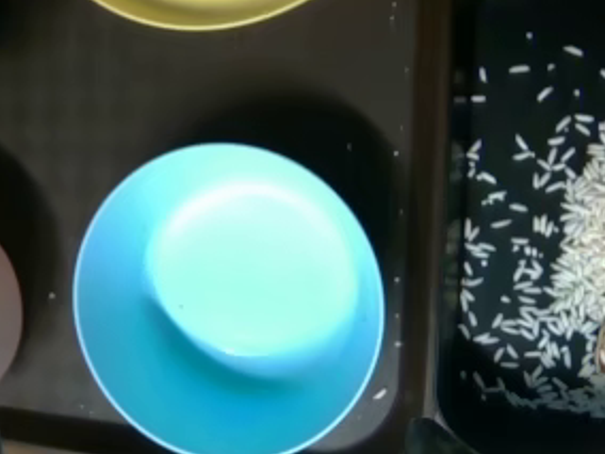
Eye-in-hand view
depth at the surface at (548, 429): 282 mm
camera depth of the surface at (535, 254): 283 mm
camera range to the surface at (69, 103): 311 mm
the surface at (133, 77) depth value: 305 mm
